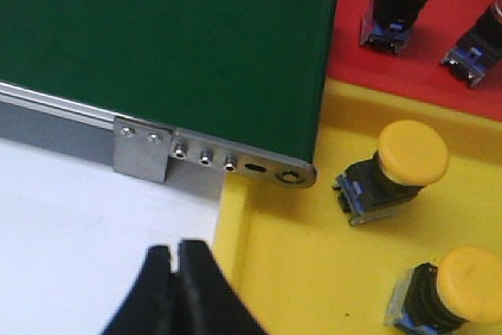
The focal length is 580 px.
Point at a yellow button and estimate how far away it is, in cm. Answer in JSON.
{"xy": [476, 285], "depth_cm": 27.7}
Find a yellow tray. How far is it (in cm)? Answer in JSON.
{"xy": [315, 278], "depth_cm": 34.6}
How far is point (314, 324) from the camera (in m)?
0.333
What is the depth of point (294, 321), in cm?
33.3
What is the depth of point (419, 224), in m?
0.370
